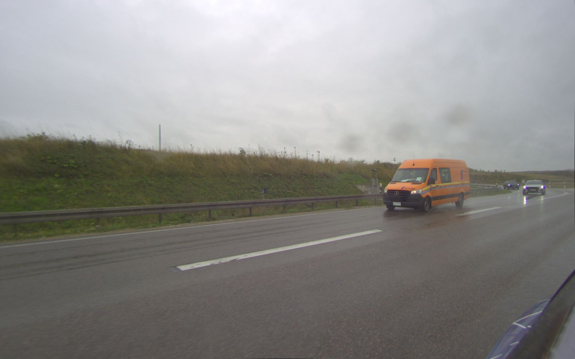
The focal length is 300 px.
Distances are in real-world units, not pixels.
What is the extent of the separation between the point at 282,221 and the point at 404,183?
7.10 m

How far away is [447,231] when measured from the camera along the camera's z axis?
834 cm

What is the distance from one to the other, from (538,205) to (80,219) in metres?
21.7

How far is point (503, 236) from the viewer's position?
24.9 ft

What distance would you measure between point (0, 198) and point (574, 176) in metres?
16.4

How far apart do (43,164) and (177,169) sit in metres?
5.62

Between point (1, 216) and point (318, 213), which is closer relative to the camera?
point (1, 216)

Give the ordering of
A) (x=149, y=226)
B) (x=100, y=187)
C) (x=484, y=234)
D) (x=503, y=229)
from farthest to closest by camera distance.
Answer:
(x=100, y=187) → (x=149, y=226) → (x=503, y=229) → (x=484, y=234)

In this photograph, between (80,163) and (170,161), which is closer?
(80,163)

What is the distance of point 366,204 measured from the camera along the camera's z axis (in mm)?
18395

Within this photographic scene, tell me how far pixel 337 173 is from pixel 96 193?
17.6 m

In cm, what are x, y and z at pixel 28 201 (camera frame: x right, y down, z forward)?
(-924, 87, 1076)

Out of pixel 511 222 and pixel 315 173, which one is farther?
pixel 315 173

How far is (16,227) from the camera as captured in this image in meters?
8.45

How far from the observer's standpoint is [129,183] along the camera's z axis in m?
13.8

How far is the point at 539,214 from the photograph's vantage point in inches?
478

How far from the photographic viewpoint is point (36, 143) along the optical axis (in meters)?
13.4

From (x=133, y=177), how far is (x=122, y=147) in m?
2.68

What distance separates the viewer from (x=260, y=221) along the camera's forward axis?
408 inches

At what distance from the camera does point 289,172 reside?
20.9 metres

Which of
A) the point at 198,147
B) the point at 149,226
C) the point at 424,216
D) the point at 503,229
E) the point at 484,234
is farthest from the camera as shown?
the point at 198,147

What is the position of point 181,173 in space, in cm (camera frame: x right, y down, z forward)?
(-552, -15, 1604)

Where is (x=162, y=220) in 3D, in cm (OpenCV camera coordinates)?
(-487, 170, 1191)
